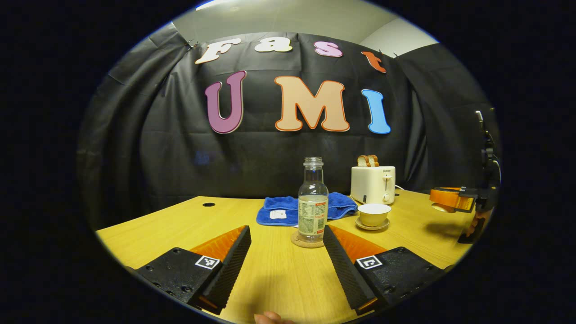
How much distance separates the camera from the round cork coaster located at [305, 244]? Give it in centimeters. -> The z-distance from the camera to the round cork coaster located at [305, 244] is 24.8cm.
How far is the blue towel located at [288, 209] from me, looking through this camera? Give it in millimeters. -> The distance from the camera to the blue towel located at [288, 209] is 461mm.
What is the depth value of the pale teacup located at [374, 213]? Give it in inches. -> The pale teacup located at [374, 213] lies at roughly 10.5in from the camera.
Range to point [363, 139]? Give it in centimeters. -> In this image, the depth of point [363, 139] is roughly 62.4cm.
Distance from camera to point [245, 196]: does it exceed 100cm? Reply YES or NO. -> NO
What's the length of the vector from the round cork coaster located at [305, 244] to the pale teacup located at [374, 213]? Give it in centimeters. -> The direct distance between the round cork coaster located at [305, 244] and the pale teacup located at [374, 213] works out to 17.2cm.
